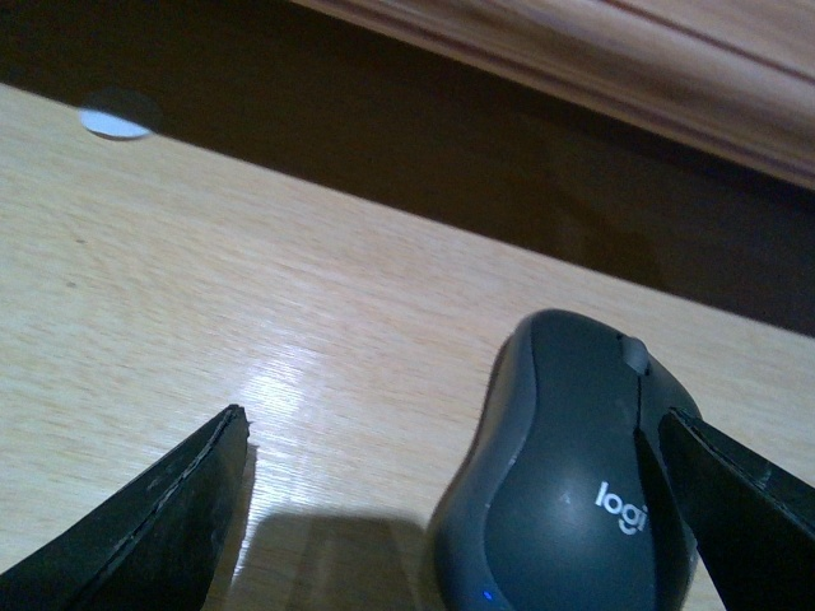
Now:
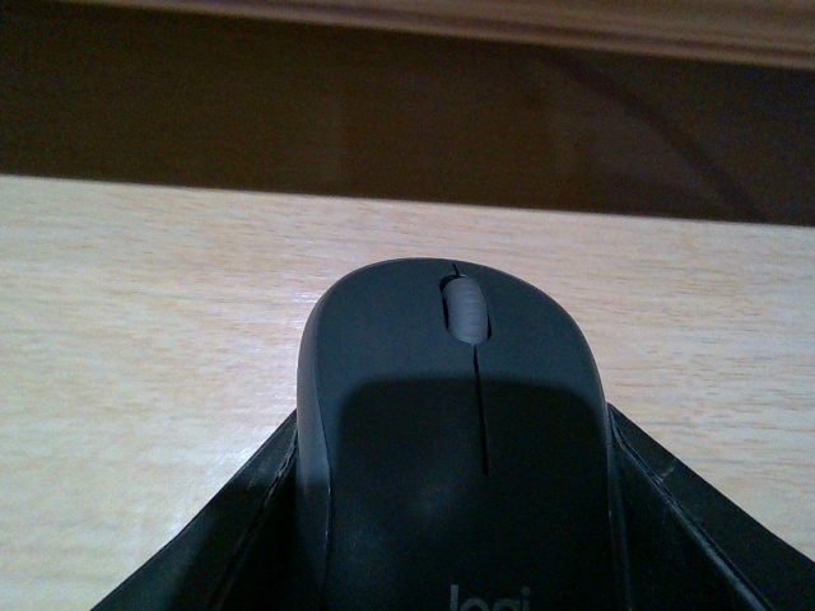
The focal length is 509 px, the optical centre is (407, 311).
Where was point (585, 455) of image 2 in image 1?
on the gripper
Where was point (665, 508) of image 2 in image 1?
on the gripper
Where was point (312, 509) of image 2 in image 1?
on the gripper
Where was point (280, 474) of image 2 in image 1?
on the gripper
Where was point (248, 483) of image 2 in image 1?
on the gripper
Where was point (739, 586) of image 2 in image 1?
on the gripper
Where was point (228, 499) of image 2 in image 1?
on the gripper
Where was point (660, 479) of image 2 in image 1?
on the gripper
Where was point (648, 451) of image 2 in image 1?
on the gripper
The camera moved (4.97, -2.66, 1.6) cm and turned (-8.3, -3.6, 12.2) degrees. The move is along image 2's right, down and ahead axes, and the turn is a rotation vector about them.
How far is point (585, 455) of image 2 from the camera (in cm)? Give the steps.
Same point in image 1: it moves with the camera, so can't triangulate
Depth: about 8.3 cm
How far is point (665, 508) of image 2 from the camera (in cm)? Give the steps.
Same point in image 1: it moves with the camera, so can't triangulate
Depth: about 7.4 cm
